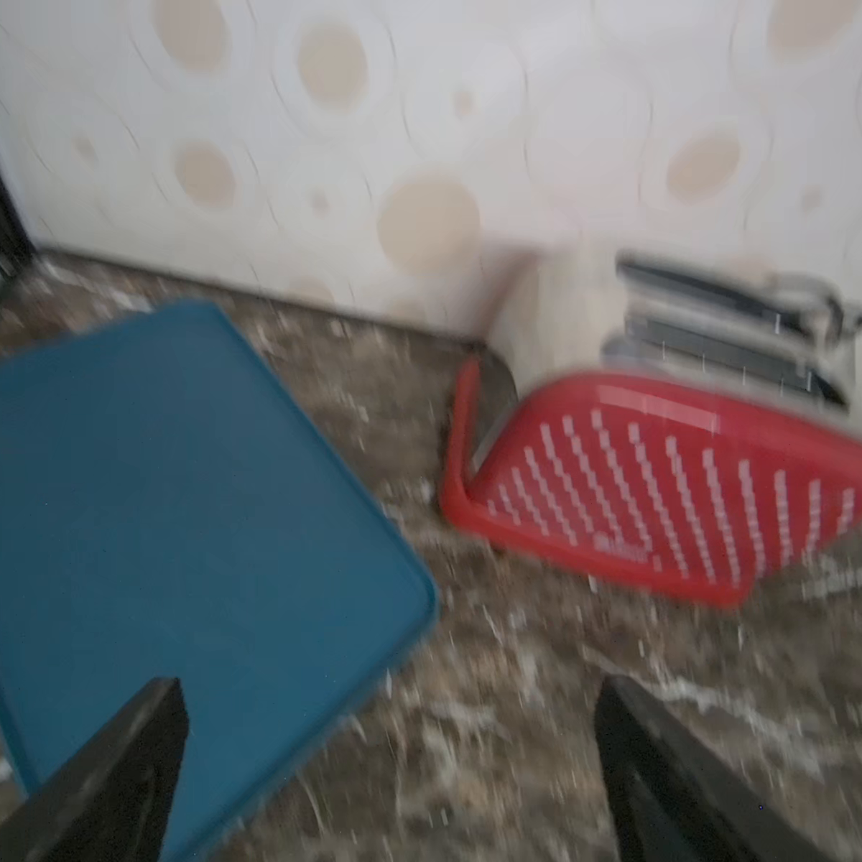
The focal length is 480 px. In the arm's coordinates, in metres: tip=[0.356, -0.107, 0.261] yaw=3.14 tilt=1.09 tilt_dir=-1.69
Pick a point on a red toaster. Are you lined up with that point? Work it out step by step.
Red toaster: pixel (666, 485)
Going straight down, the gripper lands at: (300, 762)
Gap right in the picture ≈ 0.227 m
Gap up in the picture ≈ 0.145 m
Picture right, in the arm's axes = (cos(yaw), sin(yaw)) = (cos(3.14), sin(3.14)) = (-1.000, 0.002)
Picture up, in the arm's axes = (-sin(yaw), cos(yaw)) = (-0.002, -1.000)
Move = gap right * picture right + gap up * picture up = 0.227 * (-1.000, 0.002) + 0.145 * (-0.002, -1.000) = (-0.227, -0.145) m
Target = tip + move = (0.356, -0.107) + (-0.227, -0.145) = (0.129, -0.252) m
Length of the move = sqrt((-0.227)^2 + (-0.145)^2) = 0.269 m
Lined up (within 0.02 m)? 0.269 >= 0.02, so no
